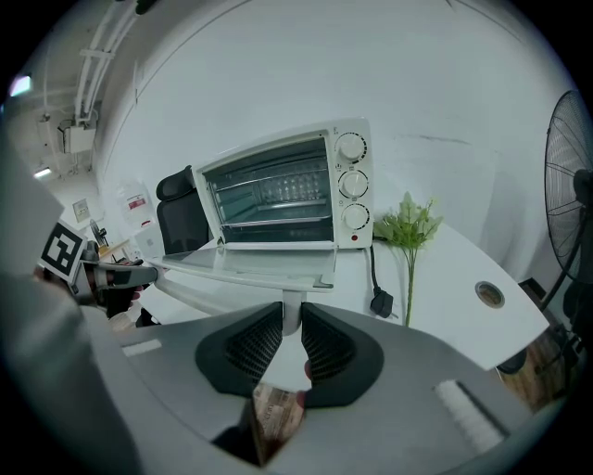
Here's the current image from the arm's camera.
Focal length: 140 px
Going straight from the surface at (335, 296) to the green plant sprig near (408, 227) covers 20.9 centimetres.
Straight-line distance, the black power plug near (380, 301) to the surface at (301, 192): 44.0 centimetres.
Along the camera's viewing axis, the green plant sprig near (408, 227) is 24.7 centimetres out.
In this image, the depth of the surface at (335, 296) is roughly 21.2 centimetres.
